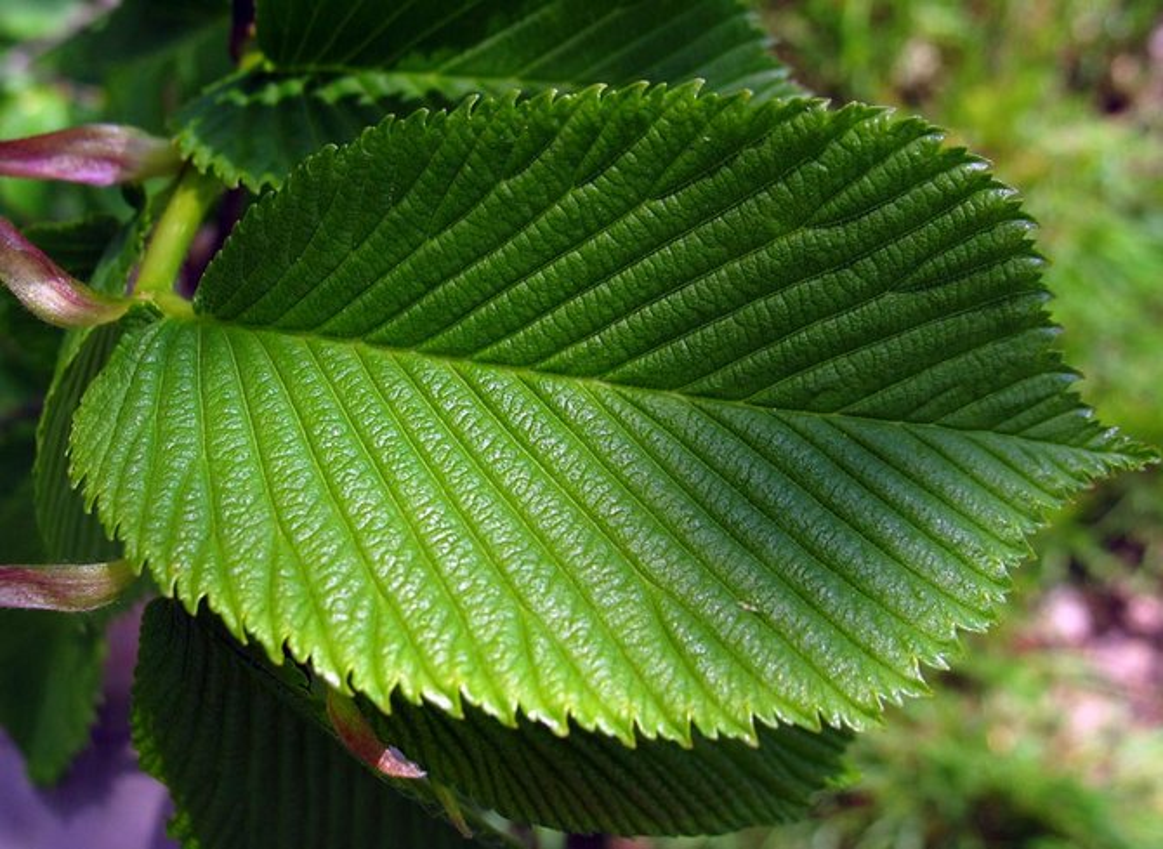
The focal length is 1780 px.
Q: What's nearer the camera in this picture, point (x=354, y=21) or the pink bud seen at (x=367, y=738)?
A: The pink bud seen at (x=367, y=738)
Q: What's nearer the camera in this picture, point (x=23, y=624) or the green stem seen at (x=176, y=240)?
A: The green stem seen at (x=176, y=240)
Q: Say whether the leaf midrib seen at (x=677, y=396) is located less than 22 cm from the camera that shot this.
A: Yes
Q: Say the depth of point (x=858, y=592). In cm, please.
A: 14 cm
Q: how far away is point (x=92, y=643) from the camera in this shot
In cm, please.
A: 20 cm
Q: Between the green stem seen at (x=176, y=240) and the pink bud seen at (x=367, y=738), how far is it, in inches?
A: 2 in
